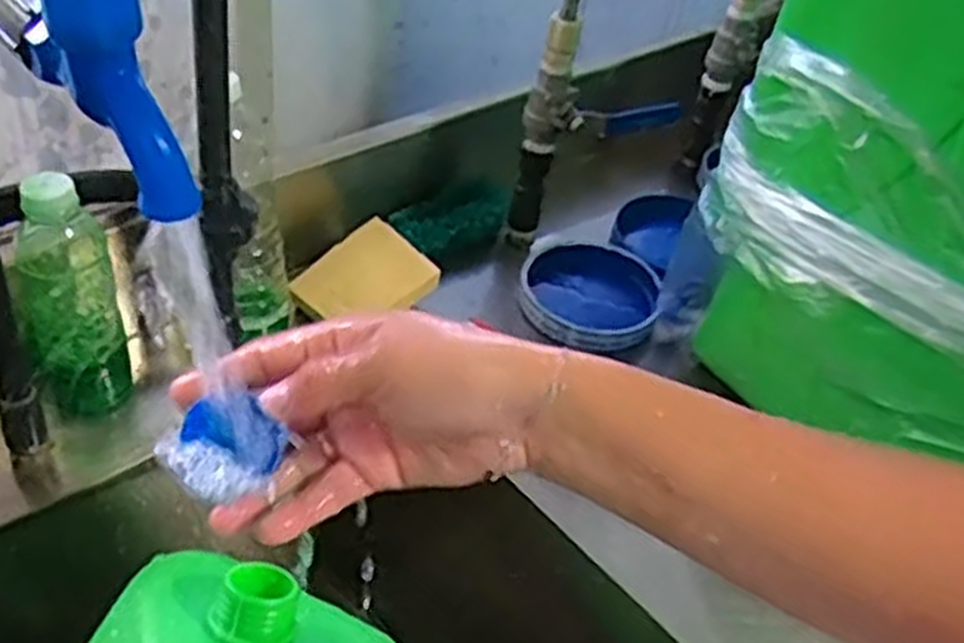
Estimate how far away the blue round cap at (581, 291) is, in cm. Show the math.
Edges: (519, 296), (659, 296)
True span ≈ 12.1 cm
Apparent span = 659 − 519 = 140 px
Focal length ≈ 970 px
Depth = focal length × true span / apparent span = 970 × 12.1 / 140 = 83.8 cm
